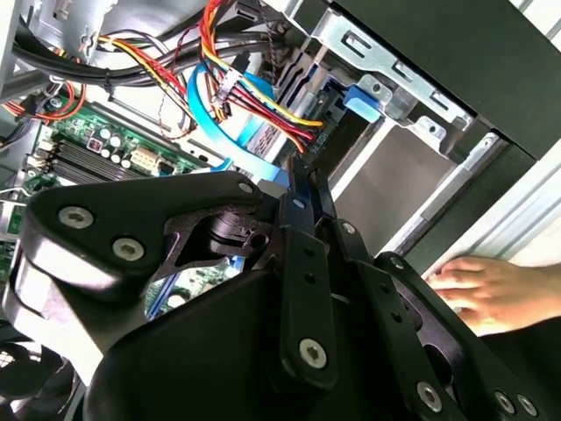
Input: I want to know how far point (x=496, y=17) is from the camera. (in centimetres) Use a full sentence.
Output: Looking through the camera, point (x=496, y=17) is about 12.9 centimetres away.
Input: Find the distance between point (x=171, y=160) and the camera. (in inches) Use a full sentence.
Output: Looking through the camera, point (x=171, y=160) is about 12.2 inches away.
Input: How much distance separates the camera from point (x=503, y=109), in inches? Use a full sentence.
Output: In camera coordinates, point (x=503, y=109) has a depth of 5.8 inches.
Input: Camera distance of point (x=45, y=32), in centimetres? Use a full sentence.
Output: Seen from the camera, point (x=45, y=32) lies at a depth of 21.5 centimetres.
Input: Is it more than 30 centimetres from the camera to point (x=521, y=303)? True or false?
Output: true
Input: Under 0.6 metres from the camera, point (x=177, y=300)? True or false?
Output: true
